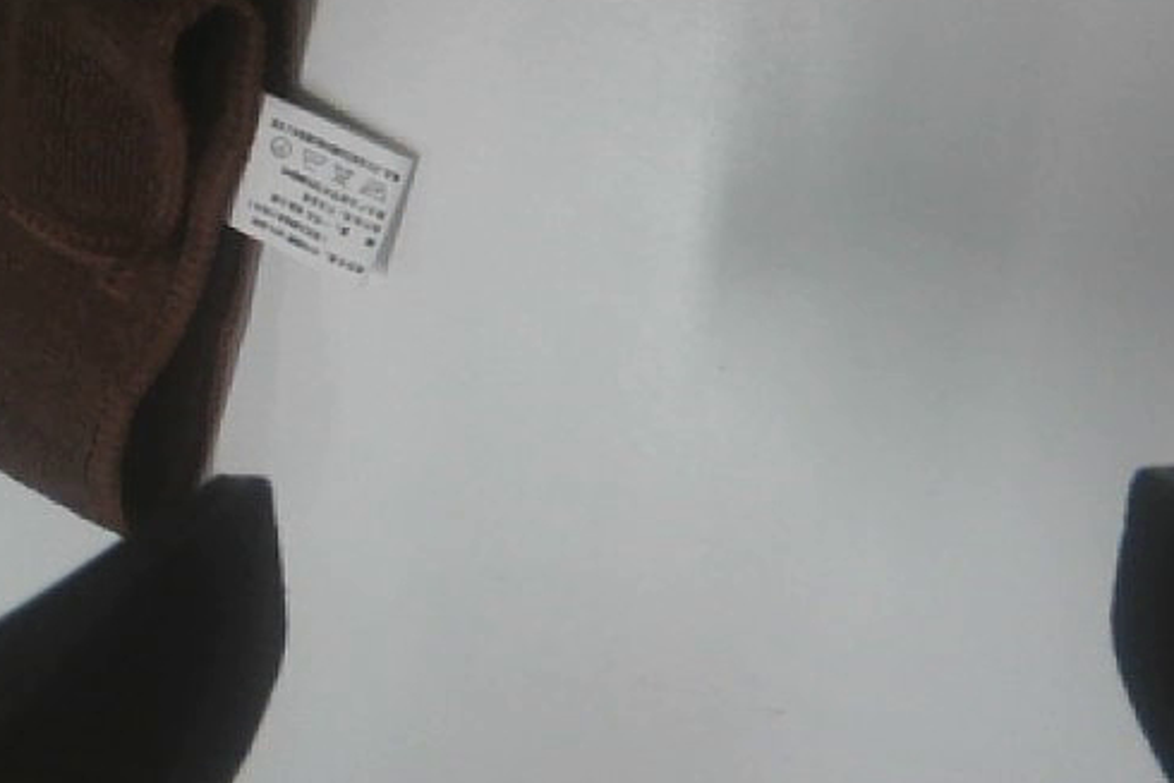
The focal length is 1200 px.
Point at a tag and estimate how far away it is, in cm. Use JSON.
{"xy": [319, 195], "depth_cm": 21.3}
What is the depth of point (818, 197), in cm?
19.0
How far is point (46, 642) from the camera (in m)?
0.085
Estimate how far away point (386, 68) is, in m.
0.206
